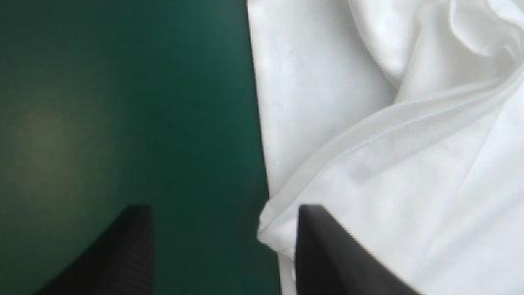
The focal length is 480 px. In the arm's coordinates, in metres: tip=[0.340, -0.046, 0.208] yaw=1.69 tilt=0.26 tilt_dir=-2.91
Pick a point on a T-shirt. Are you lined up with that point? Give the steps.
T-shirt: at (404, 96)
Going straight down, the gripper lands at: (233, 147)
Offset right in the image: about 0.081 m
Offset up in the image: about 0.026 m
Image right, in the arm's axes = (cos(yaw), sin(yaw)) = (cos(1.69), sin(1.69)) = (-0.119, 0.993)
Image up, in the arm's axes = (-sin(yaw), cos(yaw)) = (-0.993, -0.119)
Move = offset right * image right + offset up * image up = 0.081 * (-0.119, 0.993) + 0.026 * (-0.993, -0.119) = (-0.035, 0.077) m
New position = tip + move = (0.340, -0.046) + (-0.035, 0.077) = (0.305, 0.031) m
Distance to move = sqrt((-0.035)^2 + 0.077^2) = 0.085 m
Lined up (within 0.02 m)? 0.085 >= 0.02, so no
